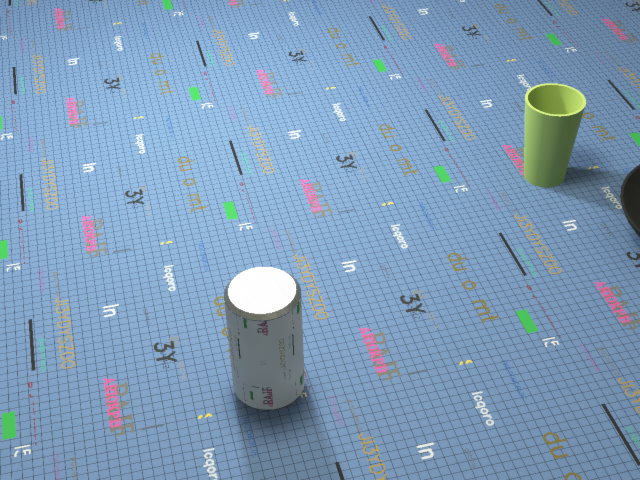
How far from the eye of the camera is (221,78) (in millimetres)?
1384

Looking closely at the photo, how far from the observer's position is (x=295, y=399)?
955 mm

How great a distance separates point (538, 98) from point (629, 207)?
15.9cm

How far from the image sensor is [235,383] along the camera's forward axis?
94.9cm

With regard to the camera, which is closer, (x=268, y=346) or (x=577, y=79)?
(x=268, y=346)

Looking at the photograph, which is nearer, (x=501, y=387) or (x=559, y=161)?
(x=501, y=387)

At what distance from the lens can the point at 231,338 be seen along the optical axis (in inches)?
35.83

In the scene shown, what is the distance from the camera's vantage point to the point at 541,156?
1.164m

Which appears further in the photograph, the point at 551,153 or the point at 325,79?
the point at 325,79

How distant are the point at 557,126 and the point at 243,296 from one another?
0.434 m

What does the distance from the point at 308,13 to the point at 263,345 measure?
747 millimetres

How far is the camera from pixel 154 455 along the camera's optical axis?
91.7cm

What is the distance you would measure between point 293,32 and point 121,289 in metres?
0.547

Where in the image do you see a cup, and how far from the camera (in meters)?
(550, 132), 1.137 meters

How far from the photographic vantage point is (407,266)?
1097mm

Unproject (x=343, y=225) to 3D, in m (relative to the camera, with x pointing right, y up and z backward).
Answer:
(0.026, 0.016, -1.150)

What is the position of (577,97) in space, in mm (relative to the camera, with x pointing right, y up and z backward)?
(283, 156, -1156)

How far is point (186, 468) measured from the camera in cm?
90.5
